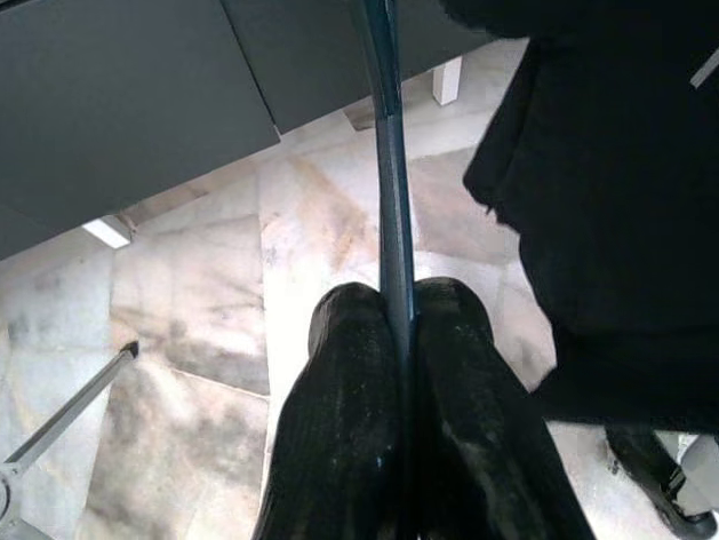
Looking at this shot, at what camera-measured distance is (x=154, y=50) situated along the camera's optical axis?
511 mm

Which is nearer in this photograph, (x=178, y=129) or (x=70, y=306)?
(x=178, y=129)

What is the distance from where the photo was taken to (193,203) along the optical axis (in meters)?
0.971

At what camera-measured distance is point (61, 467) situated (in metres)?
0.835

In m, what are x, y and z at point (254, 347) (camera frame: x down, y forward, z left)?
(0.143, 0.861, 0.195)

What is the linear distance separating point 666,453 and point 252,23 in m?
0.809

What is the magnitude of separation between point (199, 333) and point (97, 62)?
0.517m

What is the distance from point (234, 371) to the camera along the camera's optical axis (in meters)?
0.851

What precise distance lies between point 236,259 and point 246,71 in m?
0.416

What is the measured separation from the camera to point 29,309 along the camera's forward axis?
937 millimetres

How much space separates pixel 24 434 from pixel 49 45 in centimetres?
73.3

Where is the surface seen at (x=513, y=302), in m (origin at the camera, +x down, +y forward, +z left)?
(0.059, 0.830, -0.277)

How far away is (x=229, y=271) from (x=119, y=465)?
0.395 meters

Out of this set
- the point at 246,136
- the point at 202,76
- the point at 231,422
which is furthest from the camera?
the point at 231,422

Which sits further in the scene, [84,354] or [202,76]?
[84,354]

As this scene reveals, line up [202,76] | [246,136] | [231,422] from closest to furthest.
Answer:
[202,76] → [246,136] → [231,422]

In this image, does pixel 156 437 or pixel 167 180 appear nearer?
pixel 167 180

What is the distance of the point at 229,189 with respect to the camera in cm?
97.2

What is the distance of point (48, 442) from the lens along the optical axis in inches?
25.13

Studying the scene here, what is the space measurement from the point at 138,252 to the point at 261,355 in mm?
347

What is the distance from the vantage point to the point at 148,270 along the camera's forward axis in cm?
93.5

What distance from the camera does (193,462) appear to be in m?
0.809

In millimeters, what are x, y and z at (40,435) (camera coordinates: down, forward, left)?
(226, 633, 436)
